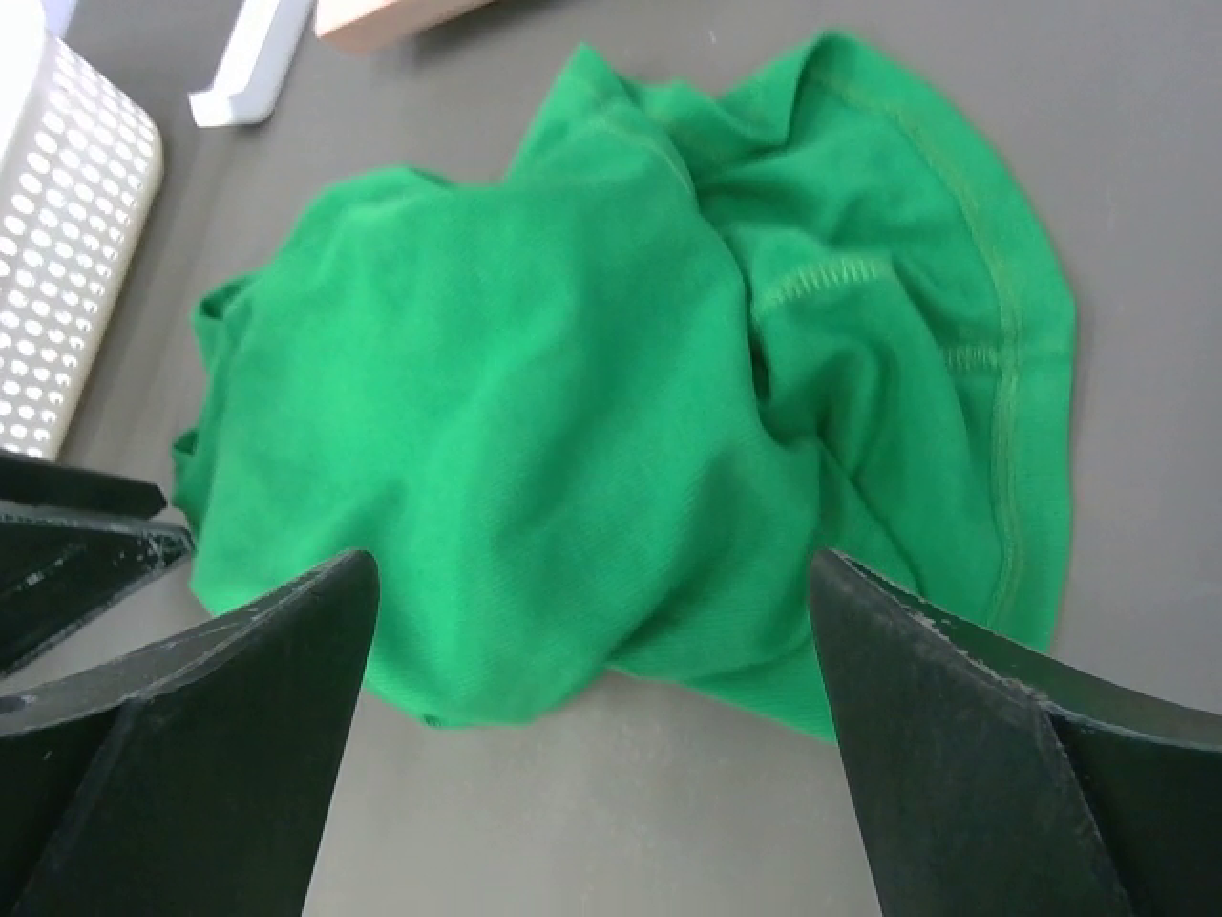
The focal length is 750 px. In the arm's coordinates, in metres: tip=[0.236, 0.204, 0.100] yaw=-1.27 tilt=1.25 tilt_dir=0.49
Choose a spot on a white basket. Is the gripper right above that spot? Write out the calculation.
White basket: pixel (79, 144)
Where the gripper would land: (707, 605)
Gap right in the picture ≈ -0.332 m
Gap up in the picture ≈ 0.261 m
Picture right, in the arm's axes = (cos(yaw), sin(yaw)) = (cos(-1.27), sin(-1.27)) = (0.296, -0.955)
Picture up, in the arm's axes = (-sin(yaw), cos(yaw)) = (0.955, 0.296)
Move = gap right × picture right + gap up × picture up = -0.332 × (0.296, -0.955) + 0.261 × (0.955, 0.296) = (0.151, 0.394) m
Target = tip + move = (0.236, 0.204) + (0.151, 0.394) = (0.387, 0.598) m
Length of the move = √(0.151² + 0.394²) = 0.422 m
Lined up (within 0.02 m)? 0.422 ≥ 0.02, so no
